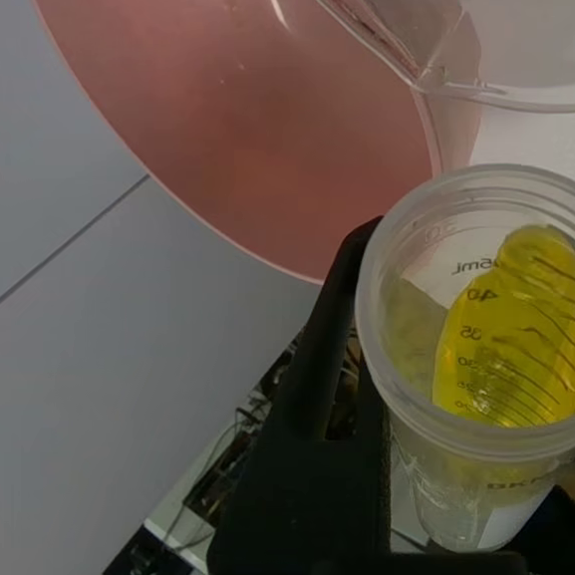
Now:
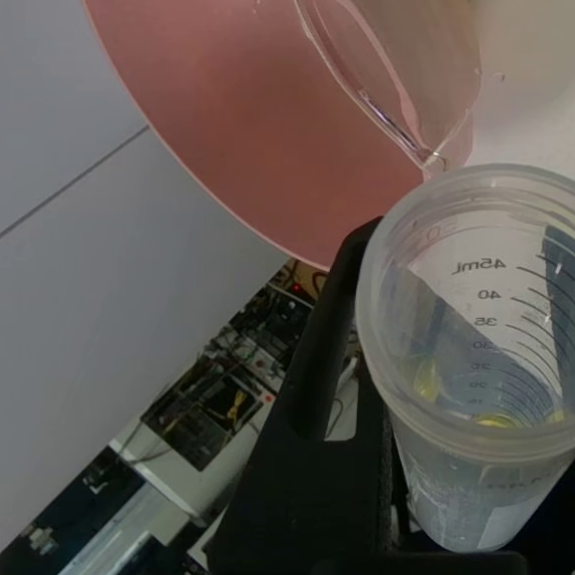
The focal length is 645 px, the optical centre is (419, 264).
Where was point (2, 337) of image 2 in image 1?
[7, 411]
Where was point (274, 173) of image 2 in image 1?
[268, 184]
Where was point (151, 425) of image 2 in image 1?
[194, 508]
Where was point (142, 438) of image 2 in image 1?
[185, 523]
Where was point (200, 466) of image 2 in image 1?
hidden
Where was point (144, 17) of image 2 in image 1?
[110, 25]
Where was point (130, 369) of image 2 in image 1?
[153, 440]
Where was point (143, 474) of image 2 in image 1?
[190, 561]
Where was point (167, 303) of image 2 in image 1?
[186, 366]
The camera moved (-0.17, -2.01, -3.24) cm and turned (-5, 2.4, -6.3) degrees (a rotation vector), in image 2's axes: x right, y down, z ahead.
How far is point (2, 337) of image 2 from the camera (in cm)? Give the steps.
Same point in image 1: (7, 411)
Lens distortion: small
Corrected for the turn = (7, 411) rotated by (5, -2.4, 6.3) degrees = (-37, 308)
Parallax in x = -37 - 2 = -39 px
Pixels from centre = -37 - 419 = -456 px
Depth = (focal length * move right - pixels from centre * move ahead) / parallax = (645 * (-0.17) - (-456) * (-3.24)) / (-39) = (-109.65 - 1477.44) / (-39) = -1587.09 / (-39) = 40.7 cm
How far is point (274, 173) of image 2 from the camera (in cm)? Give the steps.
Same point in image 1: (268, 184)
Lens distortion: small
Corrected for the turn = (268, 184) rotated by (5, -2.4, 6.3) degrees = (250, 107)
Parallax in y = 107 - 173 = -66 px
Pixels from centre = 107 - 264 = -157 px
Depth = (focal length * move down - pixels from centre * move ahead) / parallax = (645 * (-2.01) - (-157) * (-3.24)) / (-66) = (-1296.45 - 508.68) / (-66) = -1805.13 / (-66) = 27.4 cm
